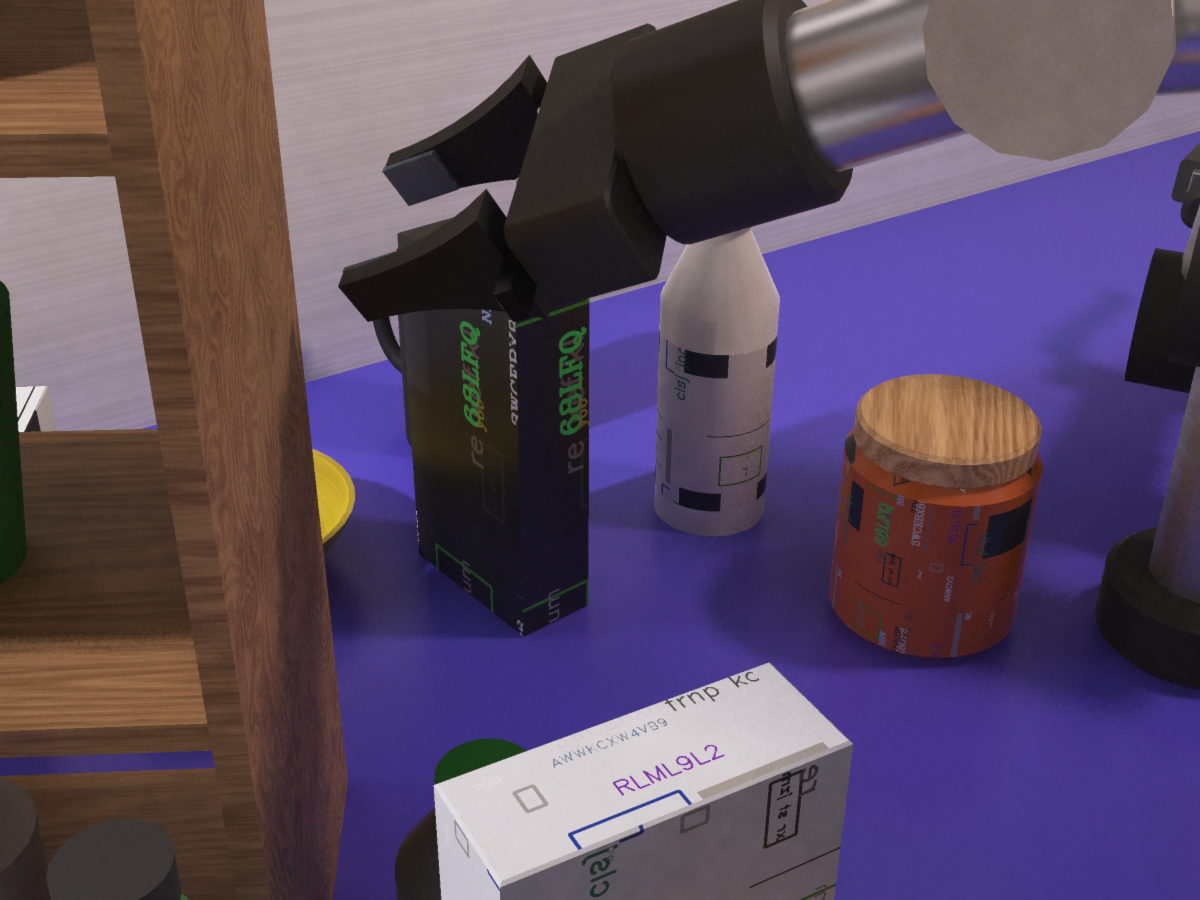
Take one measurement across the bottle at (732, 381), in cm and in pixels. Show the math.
Real size ≈ 5.6 cm
Edges: (658, 378), (773, 383)
Apparent size = √((773 − 658)² + (383 − 378)²) = 115 px
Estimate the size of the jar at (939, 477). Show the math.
Real size ≈ 12.7 cm
Edges: (907, 655), (958, 376)
Apparent size = √((958 − 907)² + (655 − 376)²) = 284 px
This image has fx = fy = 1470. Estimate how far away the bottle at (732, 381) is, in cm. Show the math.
Depth = focal length × real size / apparent size = 1470 × 5.6 / 115 = 71.6 cm
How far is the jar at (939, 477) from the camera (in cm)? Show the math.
Depth = focal length × real size / apparent size = 1470 × 12.7 / 284 = 65.7 cm
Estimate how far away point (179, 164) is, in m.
0.32
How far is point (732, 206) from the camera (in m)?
0.42
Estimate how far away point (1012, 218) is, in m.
1.12
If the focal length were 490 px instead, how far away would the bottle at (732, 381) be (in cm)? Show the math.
Depth = focal length × real size / apparent size = 490 × 5.6 / 115 = 23.9 cm
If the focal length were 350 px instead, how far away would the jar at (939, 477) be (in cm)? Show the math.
Depth = focal length × real size / apparent size = 350 × 12.7 / 284 = 15.7 cm
